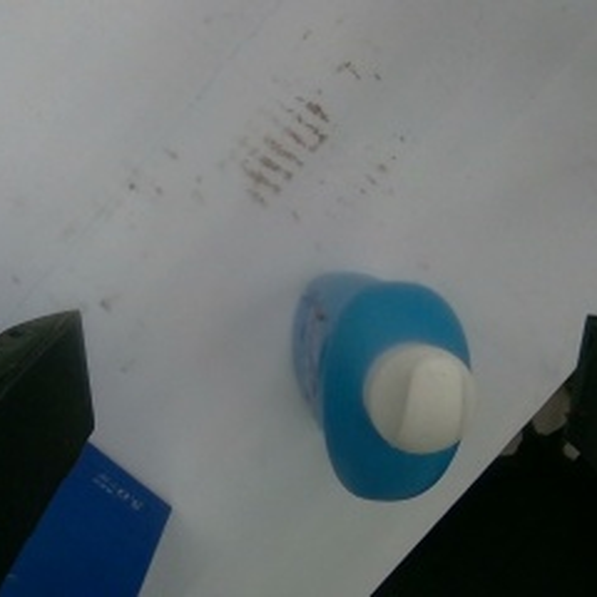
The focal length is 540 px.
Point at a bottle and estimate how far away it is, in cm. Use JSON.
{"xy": [386, 379], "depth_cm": 15.8}
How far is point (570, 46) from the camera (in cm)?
34.3
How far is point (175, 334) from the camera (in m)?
0.344
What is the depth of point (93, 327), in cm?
34.2
